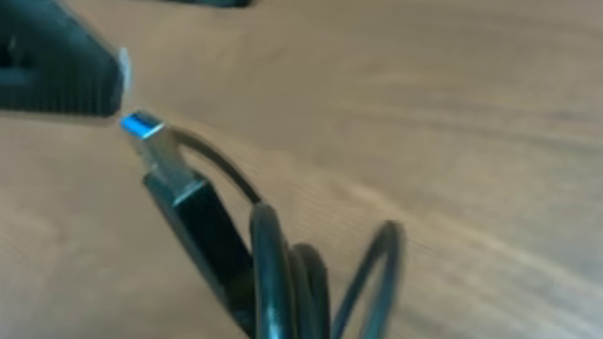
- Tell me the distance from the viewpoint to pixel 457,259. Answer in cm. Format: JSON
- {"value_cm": 41.1}
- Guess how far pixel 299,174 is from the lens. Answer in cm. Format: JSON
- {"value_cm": 51.4}
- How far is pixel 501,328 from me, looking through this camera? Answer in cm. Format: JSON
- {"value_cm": 37.2}
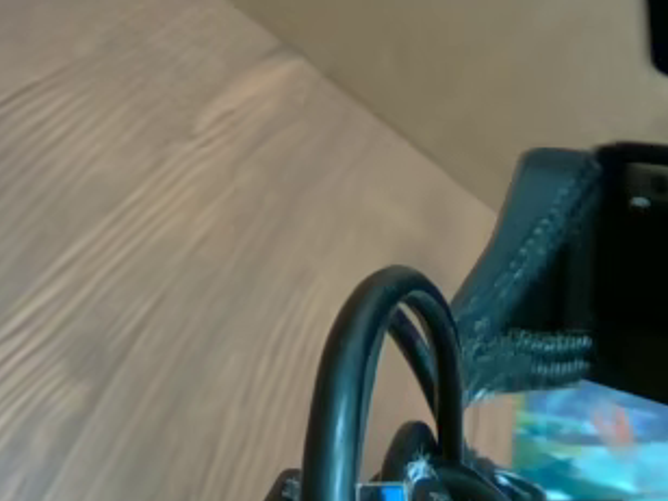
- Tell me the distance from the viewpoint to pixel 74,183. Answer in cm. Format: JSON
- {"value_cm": 57.2}
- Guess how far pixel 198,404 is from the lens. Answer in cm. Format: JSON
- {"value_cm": 51.3}
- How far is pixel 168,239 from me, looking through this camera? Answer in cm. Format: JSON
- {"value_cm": 58.9}
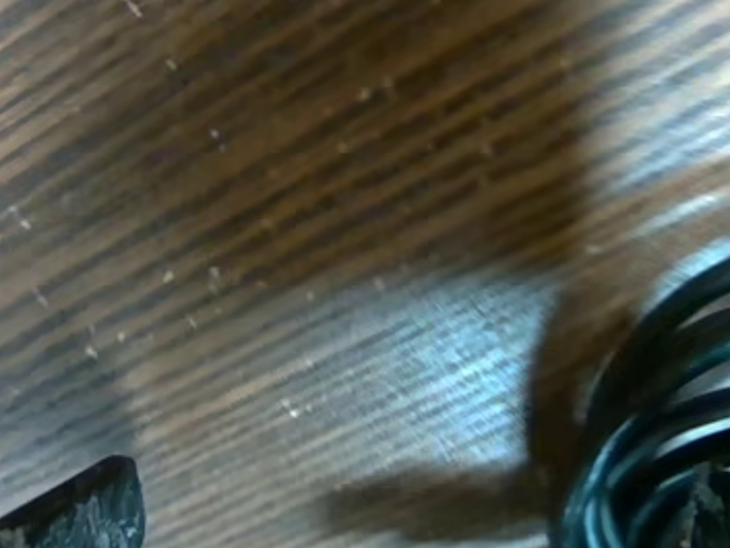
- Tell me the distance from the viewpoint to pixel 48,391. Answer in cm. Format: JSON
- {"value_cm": 10.1}
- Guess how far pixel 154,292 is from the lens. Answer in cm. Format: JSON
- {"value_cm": 9.2}
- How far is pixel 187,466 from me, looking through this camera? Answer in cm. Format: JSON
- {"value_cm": 10.7}
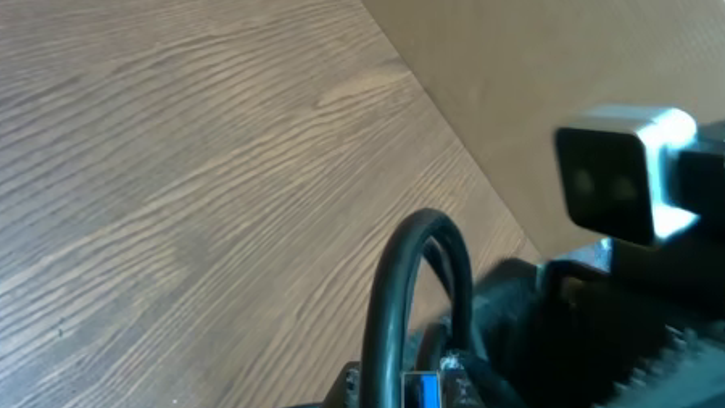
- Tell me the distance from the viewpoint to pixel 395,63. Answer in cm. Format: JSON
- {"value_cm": 84.3}
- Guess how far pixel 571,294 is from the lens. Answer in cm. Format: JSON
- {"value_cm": 19.2}
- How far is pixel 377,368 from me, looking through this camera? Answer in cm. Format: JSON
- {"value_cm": 8.1}
